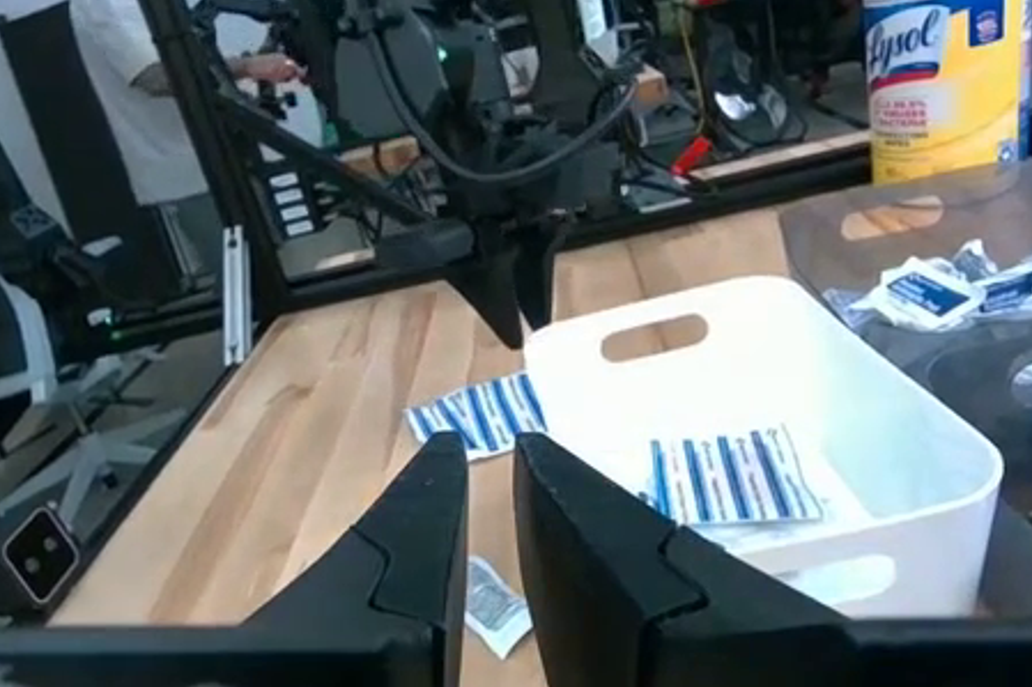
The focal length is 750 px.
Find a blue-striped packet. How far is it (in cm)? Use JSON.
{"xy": [725, 476], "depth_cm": 34.6}
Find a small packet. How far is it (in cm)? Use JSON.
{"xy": [495, 614], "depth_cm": 33.3}
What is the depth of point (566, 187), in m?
0.443
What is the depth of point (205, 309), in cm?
84.4
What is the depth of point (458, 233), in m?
0.423
